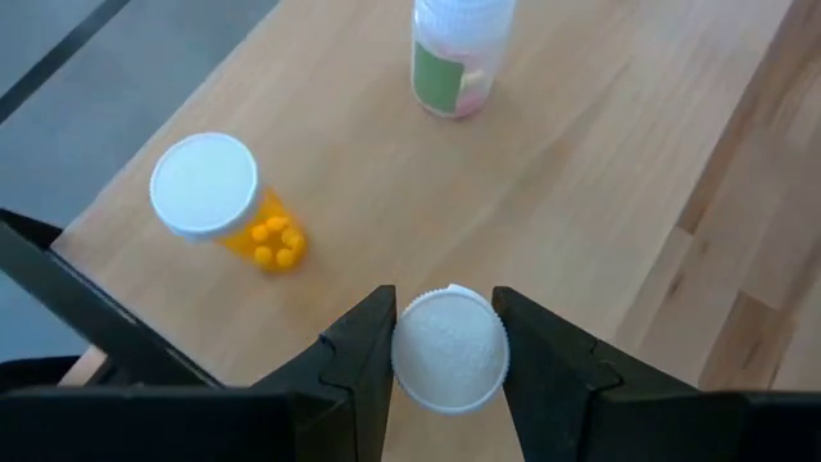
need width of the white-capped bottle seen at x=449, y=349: 2.6 cm
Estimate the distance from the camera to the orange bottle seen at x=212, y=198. 9.6 cm
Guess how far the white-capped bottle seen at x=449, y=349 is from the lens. 8.8 cm
